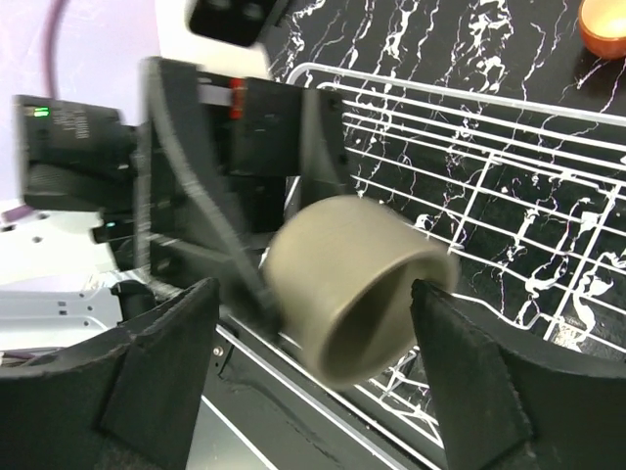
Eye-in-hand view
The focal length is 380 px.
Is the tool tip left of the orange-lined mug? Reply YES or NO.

YES.

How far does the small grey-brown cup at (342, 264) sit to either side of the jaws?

0.010 m right.

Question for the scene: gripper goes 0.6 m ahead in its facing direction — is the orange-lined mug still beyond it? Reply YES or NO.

NO.

